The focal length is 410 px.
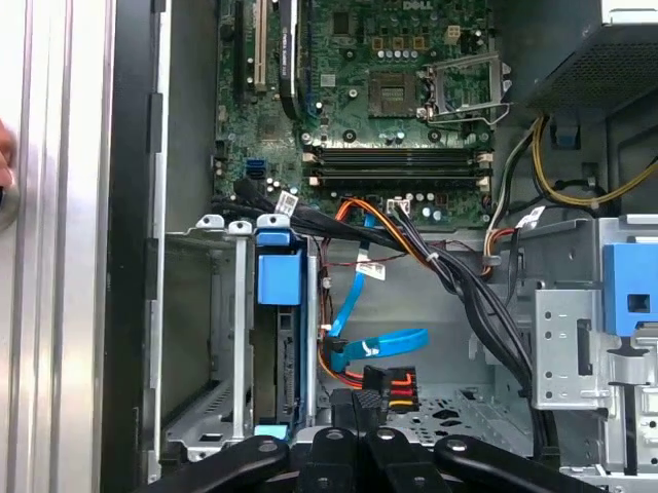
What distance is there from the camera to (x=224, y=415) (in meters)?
0.26

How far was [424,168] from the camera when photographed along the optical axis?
35.2 cm

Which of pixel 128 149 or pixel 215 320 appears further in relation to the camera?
pixel 215 320

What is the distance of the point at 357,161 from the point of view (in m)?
0.35

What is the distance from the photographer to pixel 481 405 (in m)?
0.34

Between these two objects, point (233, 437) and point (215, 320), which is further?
point (215, 320)

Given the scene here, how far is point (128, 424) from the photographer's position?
19.8 centimetres

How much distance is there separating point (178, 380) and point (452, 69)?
337 mm

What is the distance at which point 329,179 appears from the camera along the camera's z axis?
0.33m

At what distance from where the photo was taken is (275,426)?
21.1 centimetres

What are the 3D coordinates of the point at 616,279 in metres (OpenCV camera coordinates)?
(0.141, 0.014, 0.197)

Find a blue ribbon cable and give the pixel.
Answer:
(379, 343)

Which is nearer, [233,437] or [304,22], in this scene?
[233,437]

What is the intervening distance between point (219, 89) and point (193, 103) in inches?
2.72

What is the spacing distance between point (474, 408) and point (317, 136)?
0.26 metres

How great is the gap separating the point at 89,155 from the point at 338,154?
24.0cm

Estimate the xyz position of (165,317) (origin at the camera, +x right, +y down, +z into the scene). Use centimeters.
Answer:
(-10.5, 4.3, 26.4)

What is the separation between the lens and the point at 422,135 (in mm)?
359
